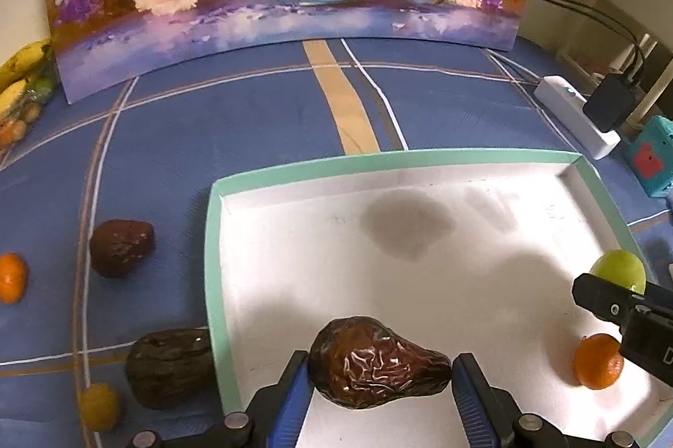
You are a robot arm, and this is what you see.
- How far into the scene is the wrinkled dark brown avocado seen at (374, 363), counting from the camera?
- Somewhere near 9.9 cm.
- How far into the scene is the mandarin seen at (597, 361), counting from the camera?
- Somewhere near 15.6 cm.
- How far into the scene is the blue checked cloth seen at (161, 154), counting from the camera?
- Somewhere near 19.1 cm.
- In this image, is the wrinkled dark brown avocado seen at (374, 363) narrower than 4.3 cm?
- Yes
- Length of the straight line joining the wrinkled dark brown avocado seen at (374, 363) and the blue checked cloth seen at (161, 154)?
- About 21.8 cm apart.
